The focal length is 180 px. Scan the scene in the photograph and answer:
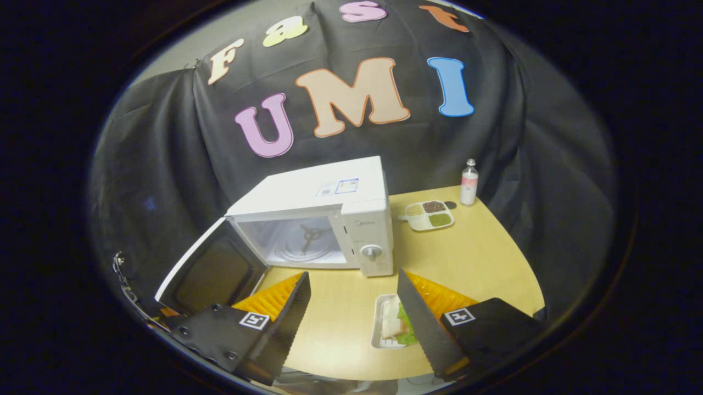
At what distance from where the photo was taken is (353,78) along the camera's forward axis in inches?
18.66

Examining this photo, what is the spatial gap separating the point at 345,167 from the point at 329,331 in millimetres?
502

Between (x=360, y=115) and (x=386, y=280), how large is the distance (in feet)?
1.980

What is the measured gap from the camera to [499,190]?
25.66 inches

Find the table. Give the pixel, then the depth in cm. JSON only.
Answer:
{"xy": [483, 258], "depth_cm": 35.7}

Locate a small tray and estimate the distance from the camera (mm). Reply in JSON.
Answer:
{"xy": [379, 329], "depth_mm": 275}

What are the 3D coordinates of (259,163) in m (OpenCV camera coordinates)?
(-0.427, -0.204, 0.715)

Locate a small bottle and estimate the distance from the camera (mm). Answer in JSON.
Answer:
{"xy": [469, 184], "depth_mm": 510}

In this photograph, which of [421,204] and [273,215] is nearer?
[273,215]

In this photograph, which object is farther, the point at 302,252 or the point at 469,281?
the point at 302,252

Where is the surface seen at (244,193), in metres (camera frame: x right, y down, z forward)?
(-0.596, -0.053, 0.844)

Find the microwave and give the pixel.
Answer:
[323, 220]

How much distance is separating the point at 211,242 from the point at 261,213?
0.171m

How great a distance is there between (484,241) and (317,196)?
48.6 centimetres

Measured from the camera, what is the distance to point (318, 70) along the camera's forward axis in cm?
45.9

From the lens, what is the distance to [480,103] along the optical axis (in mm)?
448

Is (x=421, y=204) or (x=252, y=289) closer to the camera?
(x=252, y=289)

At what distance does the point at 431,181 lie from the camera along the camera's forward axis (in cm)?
68.8

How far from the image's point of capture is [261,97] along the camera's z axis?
52.8 cm

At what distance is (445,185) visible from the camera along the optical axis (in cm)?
68.9

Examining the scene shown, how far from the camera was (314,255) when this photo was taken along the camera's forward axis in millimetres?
489
